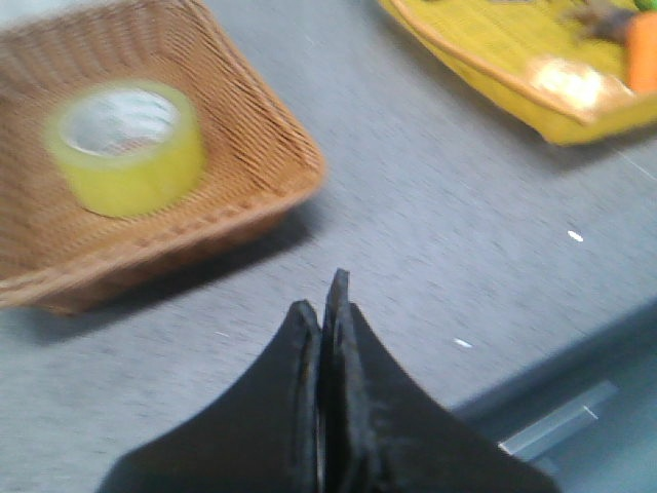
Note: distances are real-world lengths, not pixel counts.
The vector from the spot at (272, 324) to the spot at (485, 77) has a length of 11.2 inches.
The real-world distance between the spot at (337, 23) and the spot at (278, 265) is approximately 15.1 inches.
Looking through the camera, the spot at (580, 304) is about 13.7 inches away.
The camera sees the spot at (174, 389) at a depth of 12.3 inches.
From the lens, the spot at (272, 324) is about 13.4 inches away.
